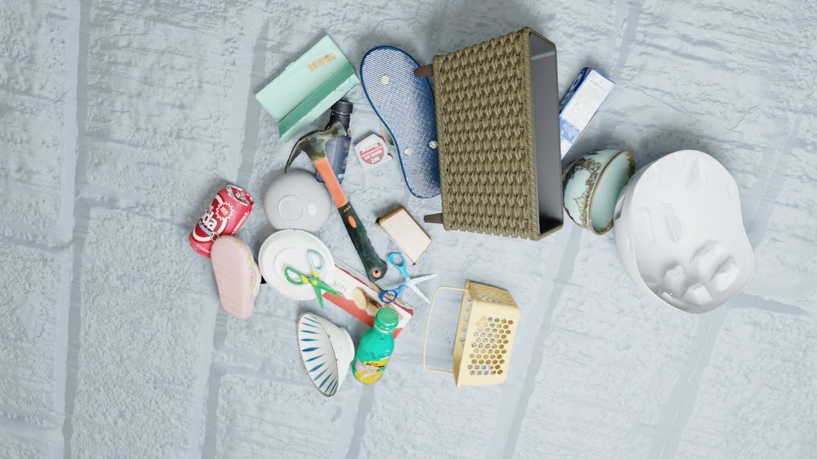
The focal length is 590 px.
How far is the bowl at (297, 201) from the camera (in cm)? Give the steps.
Edge pixels: (262, 201), (331, 201)
Physical size across the view ≈ 13.5 cm
Size in pixels = 331 − 262 = 69 px
Distance from the camera = focal length × physical size ÷ size in pixels = 590 × 13.5 ÷ 69 = 115.4 cm
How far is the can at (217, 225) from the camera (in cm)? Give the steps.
Edge pixels: (243, 189), (199, 254)
Physical size across the view ≈ 15.6 cm
Size in pixels = √((243 − 199)² + (254 − 189)²) = 78 px
Distance from the camera = focal length × physical size ÷ size in pixels = 590 × 15.6 ÷ 78 = 118.0 cm
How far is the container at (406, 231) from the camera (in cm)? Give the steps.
Edge pixels: (377, 218), (416, 263)
Physical size across the view ≈ 11.6 cm
Size in pixels = √((416 − 377)² + (263 − 218)²) = 60 px
Distance from the camera = focal length × physical size ÷ size in pixels = 590 × 11.6 ÷ 60 = 114.1 cm
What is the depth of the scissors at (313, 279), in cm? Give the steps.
Edge pixels: (313, 250), (340, 297)
Physical size across the view ≈ 10.5 cm
Size in pixels = √((340 − 313)² + (297 − 250)²) = 54 px
Distance from the camera = focal length × physical size ÷ size in pixels = 590 × 10.5 ÷ 54 = 114.7 cm
